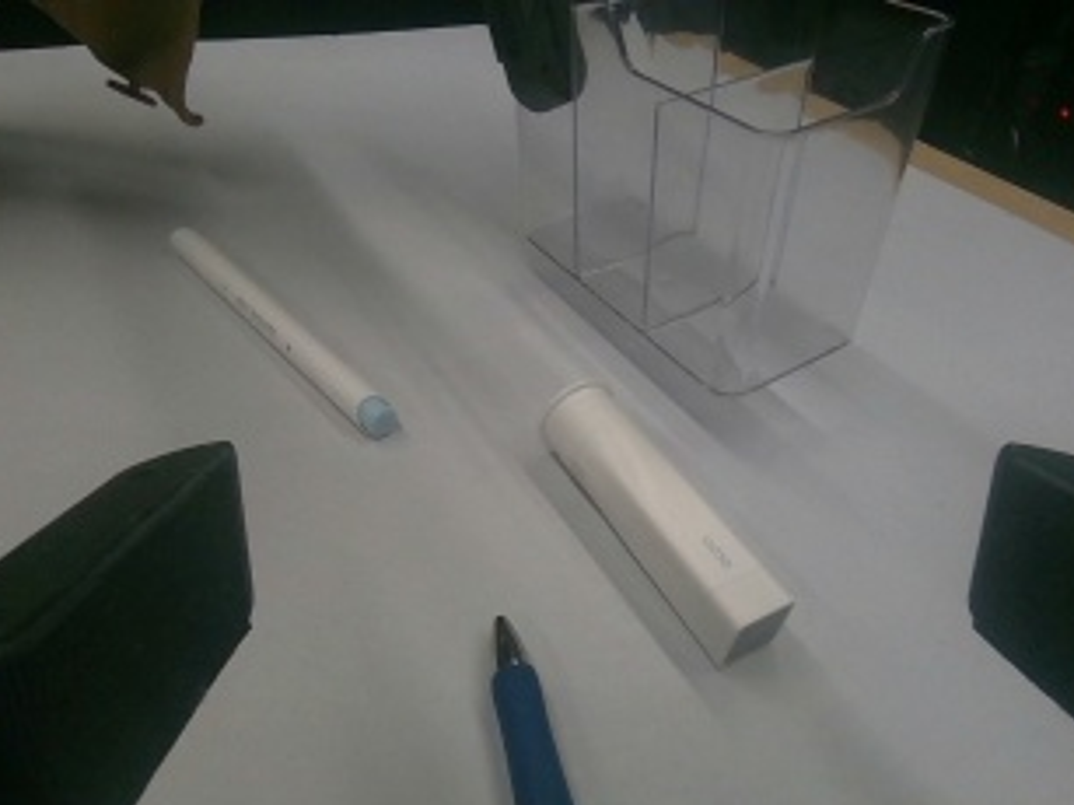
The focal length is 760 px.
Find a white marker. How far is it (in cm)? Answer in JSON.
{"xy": [327, 372], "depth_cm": 25.0}
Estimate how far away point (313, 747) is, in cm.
16.8
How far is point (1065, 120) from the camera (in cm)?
179.8
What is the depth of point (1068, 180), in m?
1.83
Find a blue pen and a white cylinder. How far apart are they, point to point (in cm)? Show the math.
Blue pen: pixel (537, 778), depth ≈ 15.7 cm
White cylinder: pixel (729, 600), depth ≈ 18.3 cm
Gap across the image ≈ 5.6 cm
Depth gap = 18.3 - 15.7 = 2.6 cm
Straight-line distance = √(gap across the image² + depth gap²) = √(5.6² + 2.6²) = 6.2 cm
